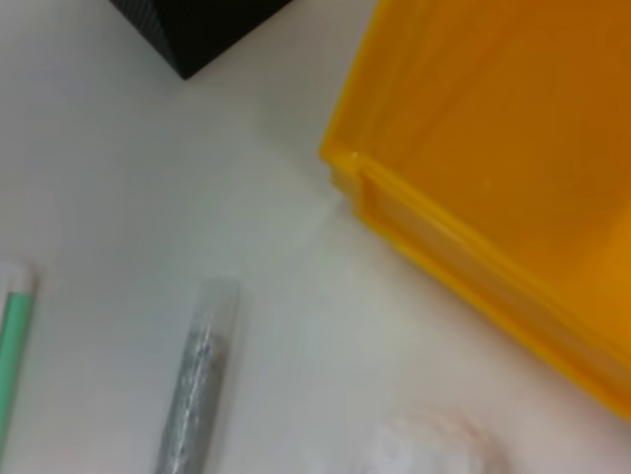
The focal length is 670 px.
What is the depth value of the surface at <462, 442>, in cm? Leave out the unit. 22.4
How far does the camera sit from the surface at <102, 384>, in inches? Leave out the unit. 9.5
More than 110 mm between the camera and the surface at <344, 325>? Yep
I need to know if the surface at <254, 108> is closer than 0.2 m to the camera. Nope
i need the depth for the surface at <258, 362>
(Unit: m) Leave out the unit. 0.244
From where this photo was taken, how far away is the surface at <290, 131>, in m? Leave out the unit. 0.273
